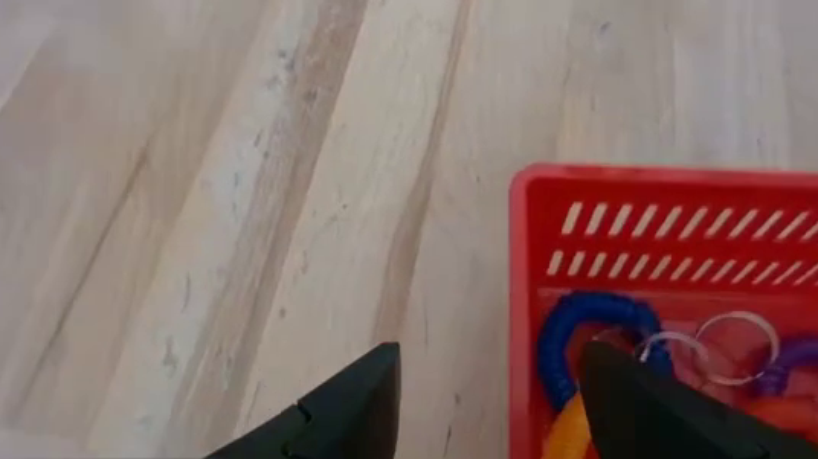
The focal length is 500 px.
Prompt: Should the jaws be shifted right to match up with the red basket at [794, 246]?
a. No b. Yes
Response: b.

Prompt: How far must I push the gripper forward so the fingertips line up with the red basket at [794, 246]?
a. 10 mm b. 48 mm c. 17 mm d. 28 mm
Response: b.

